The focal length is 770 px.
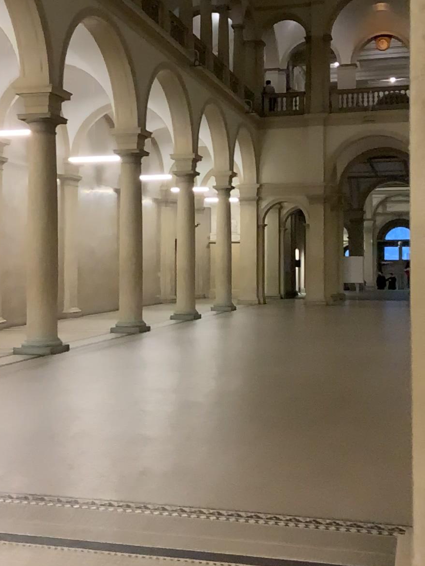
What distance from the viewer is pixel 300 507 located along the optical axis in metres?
4.87

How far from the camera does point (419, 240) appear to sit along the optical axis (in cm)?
327

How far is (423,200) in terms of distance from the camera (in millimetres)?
3247

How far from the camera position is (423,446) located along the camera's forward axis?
3247 millimetres

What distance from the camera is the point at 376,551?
4242 mm

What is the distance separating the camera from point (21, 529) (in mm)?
4606

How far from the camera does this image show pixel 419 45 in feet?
10.5
